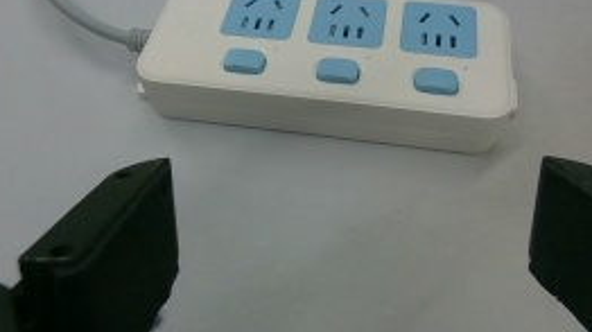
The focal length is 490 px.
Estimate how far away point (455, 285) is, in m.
0.191
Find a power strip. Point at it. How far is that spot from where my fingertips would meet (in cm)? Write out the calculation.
Where the fingertips would meet: pixel (358, 184), depth ≈ 11.4 cm
Power strip: pixel (371, 66), depth ≈ 21.5 cm
Forward = object depth - fingertip depth = 21.5 - 11.4 = 10.1 cm
Right of the fingertips ≈ 1.5 cm
Down from the fingertips ≈ -4.5 cm
Distance = √(forward² + right² + down²) = √(10.1² + 1.5² + (-4.5)²) = 11.2 cm
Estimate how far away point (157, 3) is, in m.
0.288
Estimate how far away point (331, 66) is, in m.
0.213
